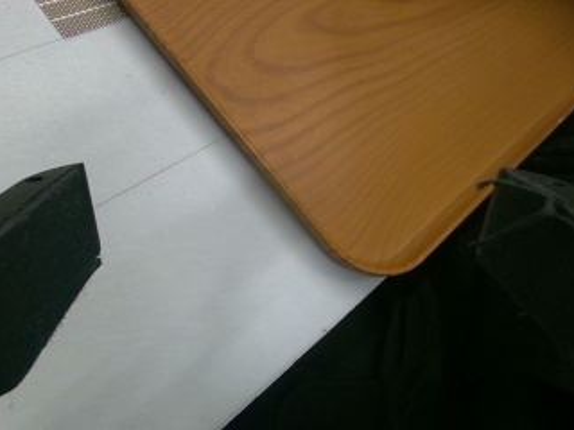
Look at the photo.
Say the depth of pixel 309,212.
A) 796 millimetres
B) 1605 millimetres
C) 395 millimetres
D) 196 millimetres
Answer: D
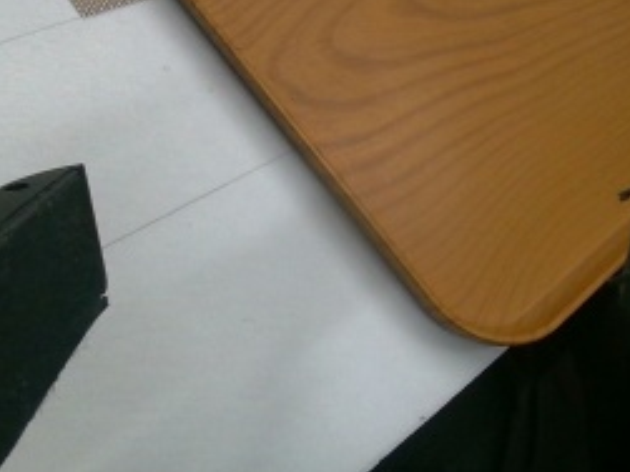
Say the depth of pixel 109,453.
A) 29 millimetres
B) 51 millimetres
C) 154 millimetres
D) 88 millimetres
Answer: C
